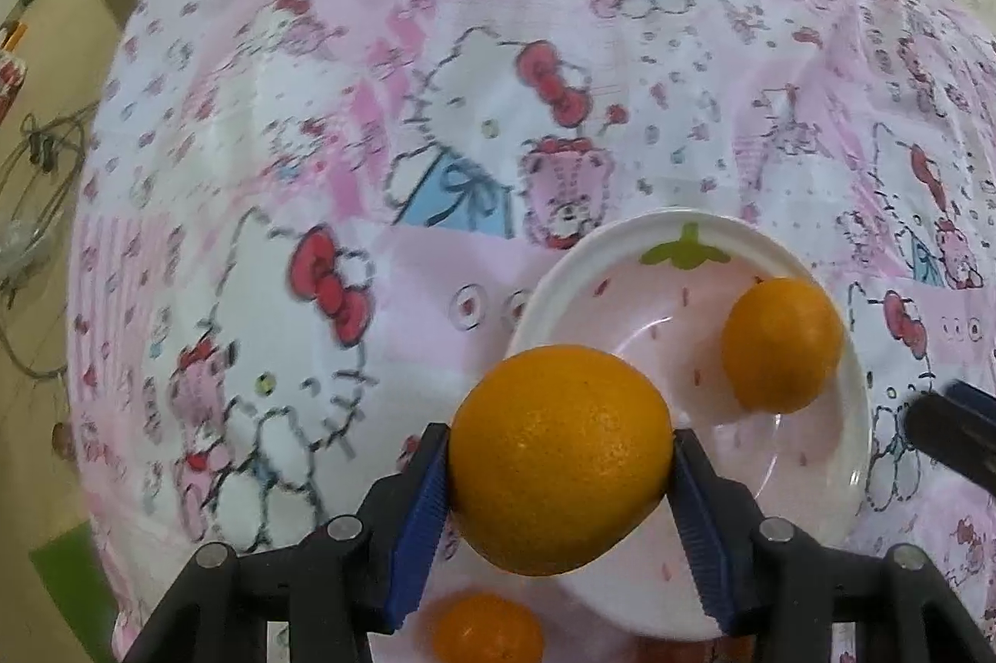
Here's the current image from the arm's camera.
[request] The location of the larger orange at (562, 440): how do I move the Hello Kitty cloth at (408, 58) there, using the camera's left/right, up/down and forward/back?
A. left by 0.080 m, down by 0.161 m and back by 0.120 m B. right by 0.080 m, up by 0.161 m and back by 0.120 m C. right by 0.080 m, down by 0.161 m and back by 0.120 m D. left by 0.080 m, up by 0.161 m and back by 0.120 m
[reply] C. right by 0.080 m, down by 0.161 m and back by 0.120 m
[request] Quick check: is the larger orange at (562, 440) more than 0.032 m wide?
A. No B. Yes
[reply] B. Yes
